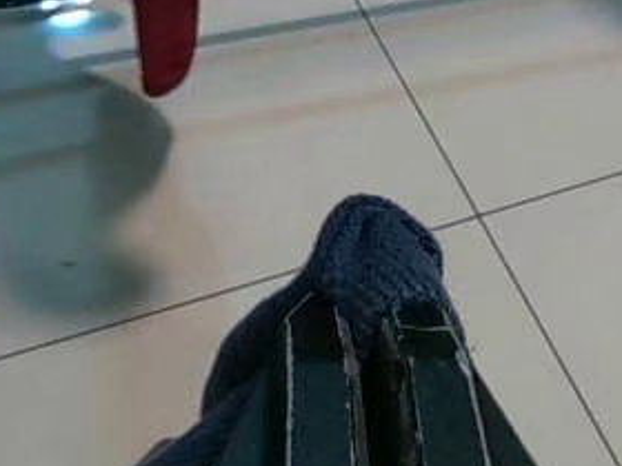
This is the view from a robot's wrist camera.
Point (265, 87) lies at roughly 98.9 centimeters from the camera.
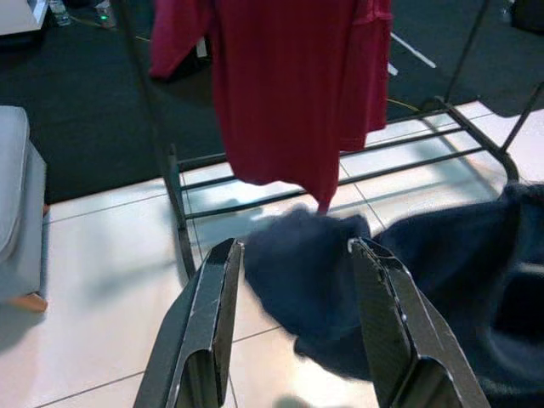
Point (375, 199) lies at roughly 111.8 centimeters from the camera.
